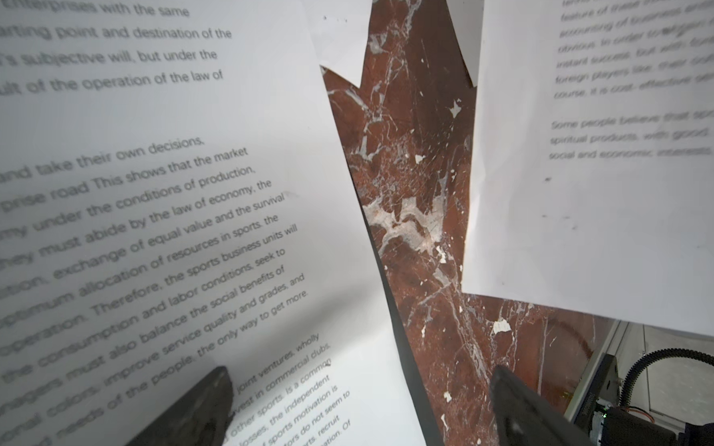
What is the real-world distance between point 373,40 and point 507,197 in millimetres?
100

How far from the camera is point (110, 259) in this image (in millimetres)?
80

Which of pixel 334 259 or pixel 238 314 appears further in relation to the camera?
pixel 334 259

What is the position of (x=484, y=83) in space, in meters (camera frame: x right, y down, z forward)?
(0.060, -0.061, 0.126)

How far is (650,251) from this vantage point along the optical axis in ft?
0.343

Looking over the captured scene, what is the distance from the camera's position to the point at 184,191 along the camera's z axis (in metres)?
0.090

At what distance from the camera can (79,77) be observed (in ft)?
0.252

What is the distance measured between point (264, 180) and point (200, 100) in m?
0.032

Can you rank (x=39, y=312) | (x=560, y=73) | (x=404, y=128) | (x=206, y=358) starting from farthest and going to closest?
1. (x=404, y=128)
2. (x=560, y=73)
3. (x=206, y=358)
4. (x=39, y=312)

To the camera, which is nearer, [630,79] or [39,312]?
[39,312]

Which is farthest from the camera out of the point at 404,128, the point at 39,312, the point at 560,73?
the point at 404,128

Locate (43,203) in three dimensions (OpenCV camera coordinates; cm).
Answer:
(-8.4, -0.5, 7.2)

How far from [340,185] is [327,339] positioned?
0.065 meters

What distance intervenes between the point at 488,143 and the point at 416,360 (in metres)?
0.117

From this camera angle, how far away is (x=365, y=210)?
136 mm

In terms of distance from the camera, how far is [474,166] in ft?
0.428

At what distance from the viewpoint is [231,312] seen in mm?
98

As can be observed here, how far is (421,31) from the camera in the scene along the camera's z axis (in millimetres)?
162

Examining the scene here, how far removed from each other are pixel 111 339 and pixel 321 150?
0.093 meters

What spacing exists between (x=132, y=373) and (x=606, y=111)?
0.629 feet

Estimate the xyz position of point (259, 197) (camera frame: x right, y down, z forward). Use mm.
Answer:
(-37, -9, 104)

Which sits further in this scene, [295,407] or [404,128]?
[404,128]

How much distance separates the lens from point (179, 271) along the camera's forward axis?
0.292 feet
